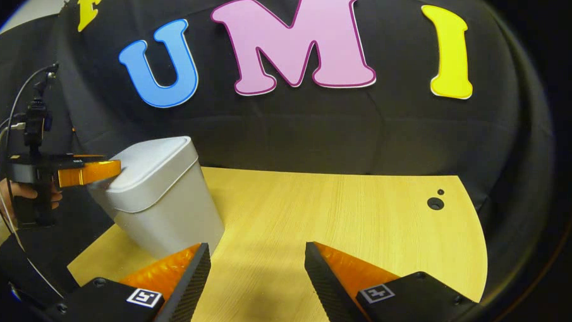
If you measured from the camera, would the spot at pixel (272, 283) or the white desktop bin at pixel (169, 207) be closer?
the white desktop bin at pixel (169, 207)
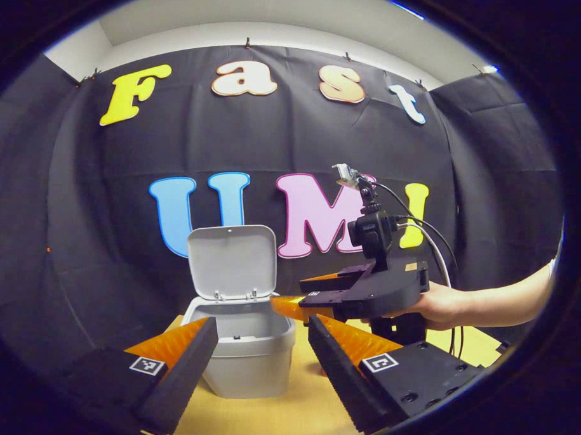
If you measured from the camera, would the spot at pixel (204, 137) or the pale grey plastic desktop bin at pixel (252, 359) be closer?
the pale grey plastic desktop bin at pixel (252, 359)
